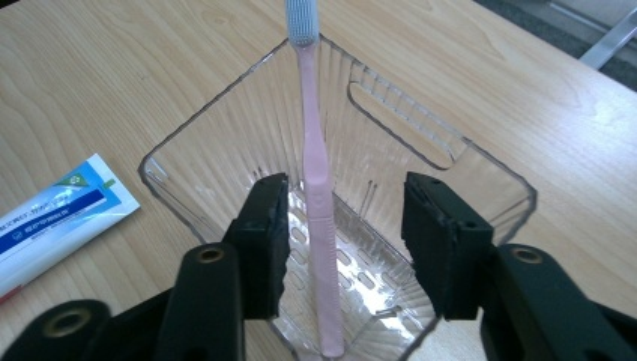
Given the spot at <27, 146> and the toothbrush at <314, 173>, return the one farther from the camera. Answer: the spot at <27, 146>
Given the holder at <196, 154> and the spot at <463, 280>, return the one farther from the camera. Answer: the holder at <196, 154>
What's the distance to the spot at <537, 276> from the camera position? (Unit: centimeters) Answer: 6.1 cm
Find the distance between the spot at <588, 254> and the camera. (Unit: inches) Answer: 8.2 in
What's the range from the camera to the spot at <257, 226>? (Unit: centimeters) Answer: 7.5 cm
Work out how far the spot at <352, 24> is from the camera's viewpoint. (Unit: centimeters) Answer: 30.7 cm
